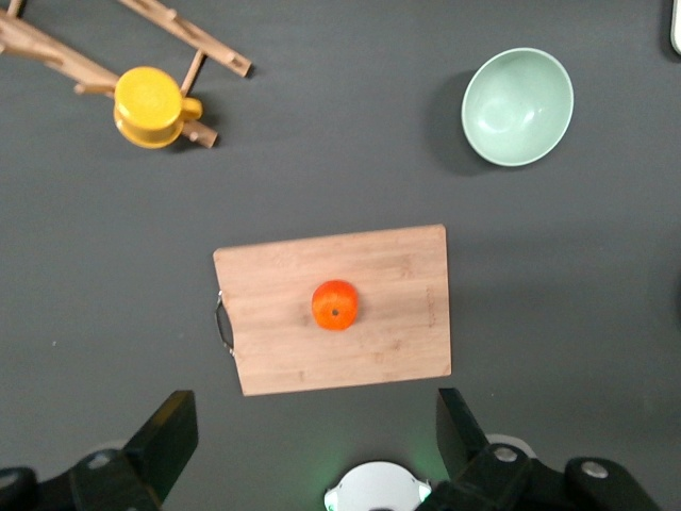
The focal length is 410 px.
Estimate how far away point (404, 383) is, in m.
0.661
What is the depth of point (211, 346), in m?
0.641
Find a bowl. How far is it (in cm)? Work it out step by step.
Location: (518, 98)
Edges: (517, 48), (517, 165)
Span in the image = 165 - 48 = 117 px
Actual span ≈ 13.7 cm
Depth = focal length × actual span / span in the image = 410 × 13.7 / 117 = 48.0 cm
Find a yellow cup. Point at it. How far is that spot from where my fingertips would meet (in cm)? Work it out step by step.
Where the fingertips would meet: at (317, 416), depth ≈ 16.4 cm
Yellow cup: at (152, 111), depth ≈ 44.5 cm
Forward = object depth - fingertip depth = 44.5 - 16.4 = 28.1 cm
Right of the fingertips ≈ -19.7 cm
Down from the fingertips ≈ -22.4 cm
Distance = √(forward² + right² + down²) = √(28.1² + (-19.7)² + (-22.4)²) = 41.0 cm
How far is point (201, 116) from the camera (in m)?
0.546
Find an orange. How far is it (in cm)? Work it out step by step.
Location: (334, 298)
Edges: (335, 280), (335, 329)
Span in the image = 329 - 280 = 49 px
Actual span ≈ 6.8 cm
Depth = focal length × actual span / span in the image = 410 × 6.8 / 49 = 56.9 cm
